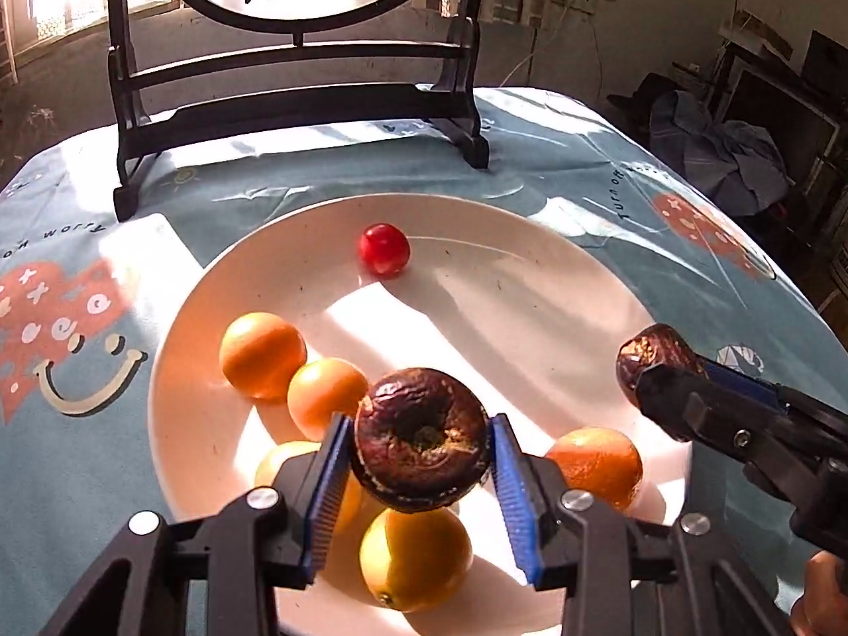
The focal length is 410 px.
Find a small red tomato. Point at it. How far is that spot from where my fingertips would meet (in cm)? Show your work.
Where the fingertips would meet: pixel (417, 424), depth ≈ 13.1 cm
Small red tomato: pixel (383, 250), depth ≈ 23.3 cm
Ahead = object depth − fingertip depth = 23.3 − 13.1 = 10.2 cm
Right of the fingertips ≈ -2.0 cm
Down from the fingertips ≈ -7.4 cm
Straight-line distance = √(ahead² + right² + down²) = √(10.2² + (-2.0)² + (-7.4)²) = 12.8 cm
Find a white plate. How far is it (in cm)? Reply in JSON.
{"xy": [591, 269], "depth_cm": 23.9}
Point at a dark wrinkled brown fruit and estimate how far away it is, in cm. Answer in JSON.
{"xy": [422, 448], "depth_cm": 10.6}
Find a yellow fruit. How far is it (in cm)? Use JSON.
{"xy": [415, 561], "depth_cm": 11.0}
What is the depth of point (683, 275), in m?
0.281
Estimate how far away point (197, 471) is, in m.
0.136
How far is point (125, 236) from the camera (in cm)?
25.1
